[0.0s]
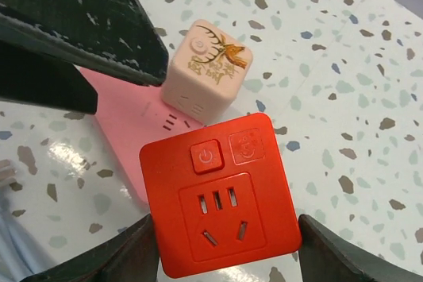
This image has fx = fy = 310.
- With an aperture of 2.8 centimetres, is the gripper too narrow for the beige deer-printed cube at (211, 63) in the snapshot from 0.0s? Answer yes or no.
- Yes.
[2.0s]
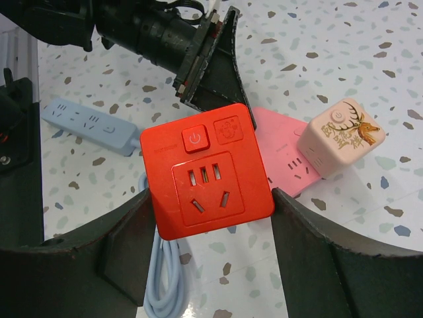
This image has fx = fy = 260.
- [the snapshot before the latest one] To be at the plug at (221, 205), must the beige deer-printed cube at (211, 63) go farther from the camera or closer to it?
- Closer.
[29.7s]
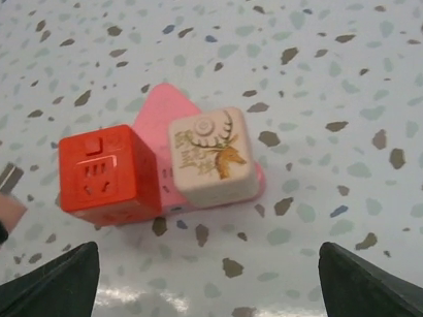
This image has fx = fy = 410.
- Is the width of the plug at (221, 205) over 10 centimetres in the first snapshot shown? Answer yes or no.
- No.
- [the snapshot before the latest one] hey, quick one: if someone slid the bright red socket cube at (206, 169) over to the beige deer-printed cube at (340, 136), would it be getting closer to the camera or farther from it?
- Farther.
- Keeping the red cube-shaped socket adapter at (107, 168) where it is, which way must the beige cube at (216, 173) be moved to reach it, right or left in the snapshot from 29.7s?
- Left.
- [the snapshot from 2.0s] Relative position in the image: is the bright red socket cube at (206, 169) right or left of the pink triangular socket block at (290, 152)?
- Left.
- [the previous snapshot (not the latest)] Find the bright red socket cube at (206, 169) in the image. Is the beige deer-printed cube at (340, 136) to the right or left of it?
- Right.
